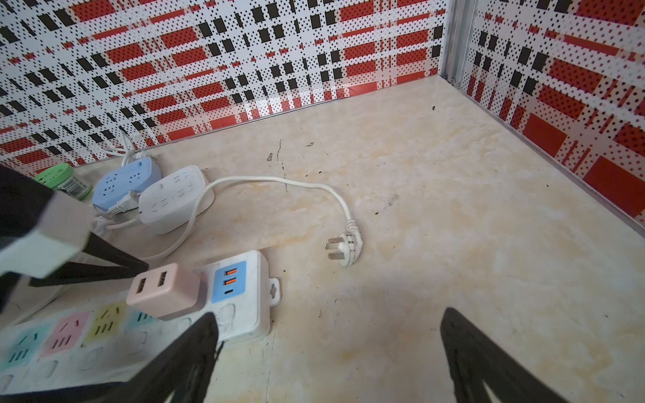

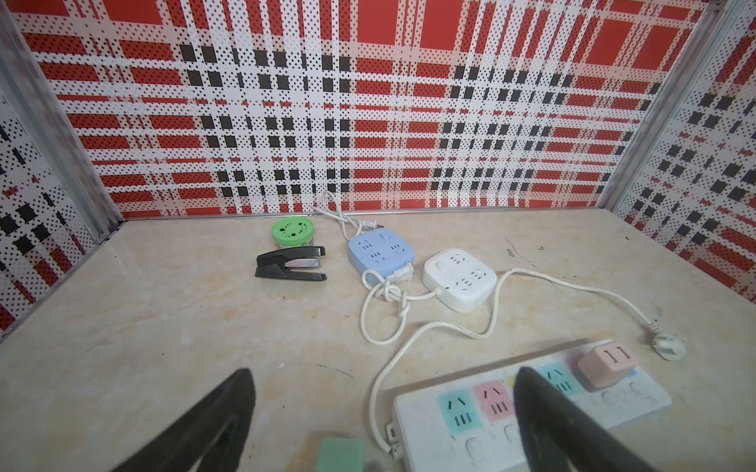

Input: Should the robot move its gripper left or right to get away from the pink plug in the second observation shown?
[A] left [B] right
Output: A
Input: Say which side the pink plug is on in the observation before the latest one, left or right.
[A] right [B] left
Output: B
